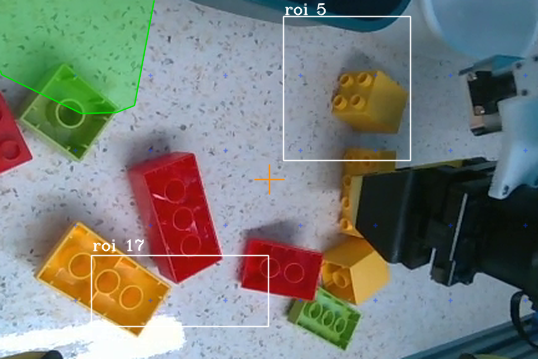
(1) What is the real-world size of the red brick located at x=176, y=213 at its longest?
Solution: ~66mm
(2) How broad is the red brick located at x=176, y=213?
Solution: ~35mm
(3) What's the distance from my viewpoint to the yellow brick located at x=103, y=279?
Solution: ~238mm
